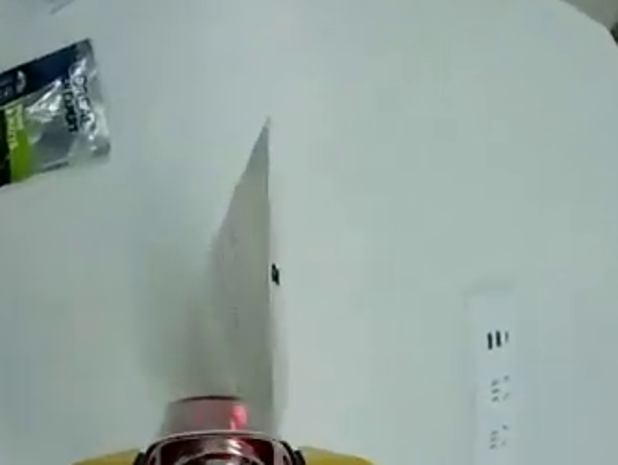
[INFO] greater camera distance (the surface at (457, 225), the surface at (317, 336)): The surface at (457, 225).
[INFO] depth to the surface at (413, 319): 27 cm.
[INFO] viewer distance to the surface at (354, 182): 28 cm.
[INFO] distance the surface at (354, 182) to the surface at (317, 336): 11 cm.
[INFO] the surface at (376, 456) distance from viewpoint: 24 cm.
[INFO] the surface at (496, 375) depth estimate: 28 cm.
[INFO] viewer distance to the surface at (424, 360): 27 cm.
